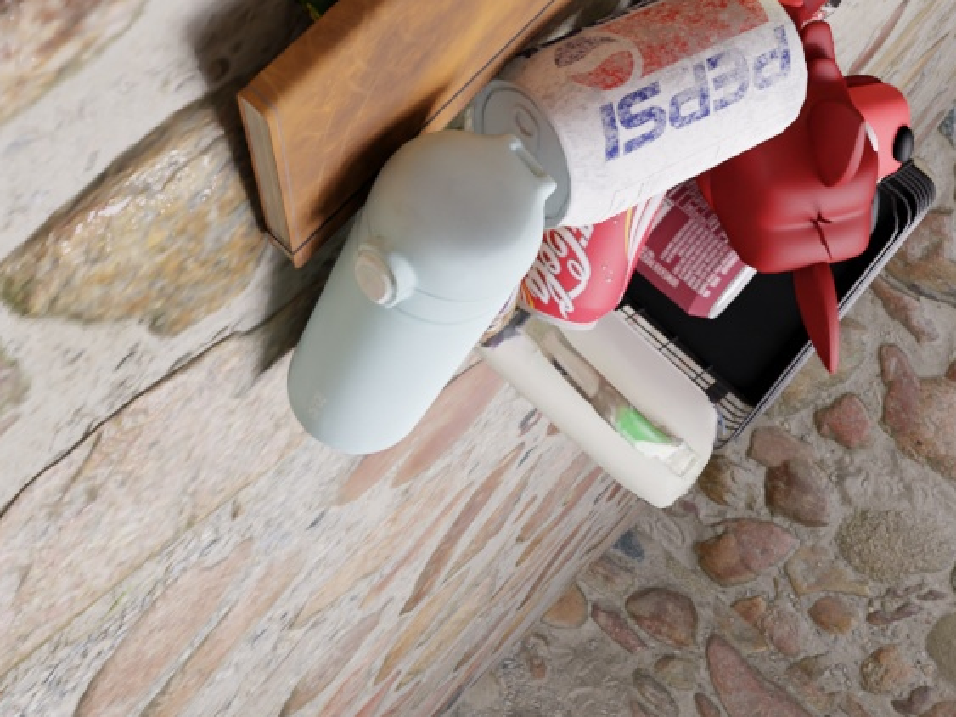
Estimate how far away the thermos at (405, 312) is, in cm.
62.8
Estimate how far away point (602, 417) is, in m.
0.84
